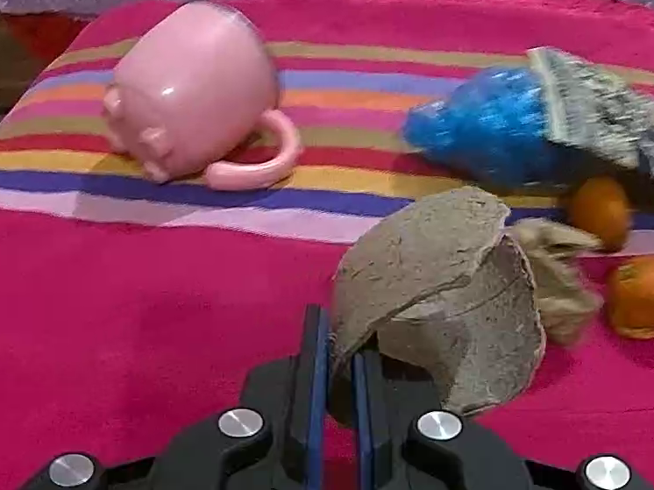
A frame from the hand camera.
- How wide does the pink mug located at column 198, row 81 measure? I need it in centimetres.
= 8.5
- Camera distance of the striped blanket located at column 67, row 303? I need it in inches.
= 8.0
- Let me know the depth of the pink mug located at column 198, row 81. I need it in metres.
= 0.240
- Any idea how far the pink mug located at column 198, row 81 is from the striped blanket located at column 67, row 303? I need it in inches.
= 4.5
